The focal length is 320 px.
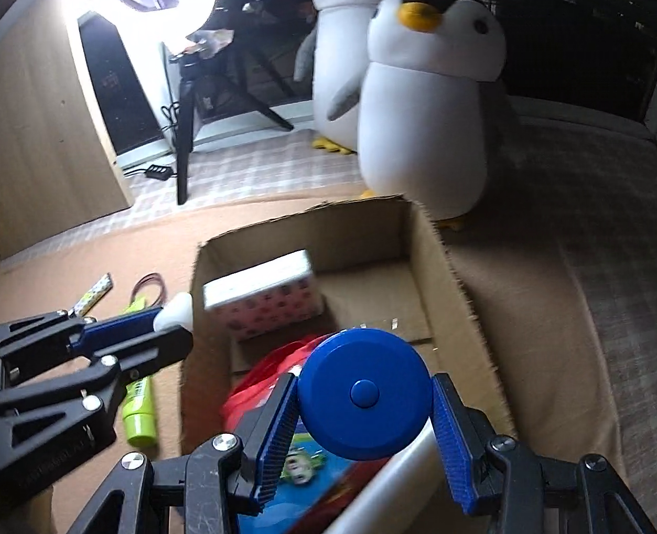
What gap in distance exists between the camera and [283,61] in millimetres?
422

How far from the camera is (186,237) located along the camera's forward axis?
0.349 metres

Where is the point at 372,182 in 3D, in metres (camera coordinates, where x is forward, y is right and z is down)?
(0.278, 0.038, -0.075)

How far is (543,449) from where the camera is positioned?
0.158 metres

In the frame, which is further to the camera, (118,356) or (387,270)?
(387,270)

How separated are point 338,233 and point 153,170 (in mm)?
392

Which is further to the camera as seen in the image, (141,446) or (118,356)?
(141,446)

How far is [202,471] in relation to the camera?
0.206 feet

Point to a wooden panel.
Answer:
(31, 117)

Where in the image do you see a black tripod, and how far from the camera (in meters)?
[189,107], 0.344 meters

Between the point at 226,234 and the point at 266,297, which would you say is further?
the point at 226,234

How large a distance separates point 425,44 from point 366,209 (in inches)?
5.08

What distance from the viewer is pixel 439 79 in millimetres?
185

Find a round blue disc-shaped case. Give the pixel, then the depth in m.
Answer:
(364, 395), 0.103 m

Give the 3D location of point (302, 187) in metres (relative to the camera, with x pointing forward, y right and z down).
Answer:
(0.367, -0.031, -0.092)

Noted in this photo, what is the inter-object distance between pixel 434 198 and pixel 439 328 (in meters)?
0.106

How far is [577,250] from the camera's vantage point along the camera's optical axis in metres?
0.250

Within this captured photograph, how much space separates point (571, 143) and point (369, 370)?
1.603 feet

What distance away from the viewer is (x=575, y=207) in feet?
0.930

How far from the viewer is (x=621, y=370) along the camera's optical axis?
17.5 cm
